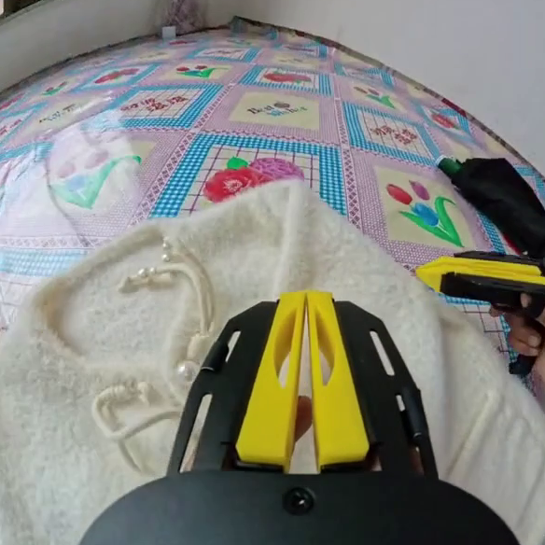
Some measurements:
**Tell me which of point (120,134) and point (426,84) sits nearer to the lens.**
Point (120,134) is closer to the camera.

**Which is further off, point (215,236) or point (416,213)?**
I'd go with point (416,213).

**In this picture, how far from the camera is point (275,152), in millimeters?**
381 mm or so.

**Find which of point (244,115) and point (79,356) lies farther from the camera.**
Point (244,115), it's more distant.

**Give the 3D distance separating point (416,213) and point (120,134). I need it in millimeters.**
Straight line: 494 mm.

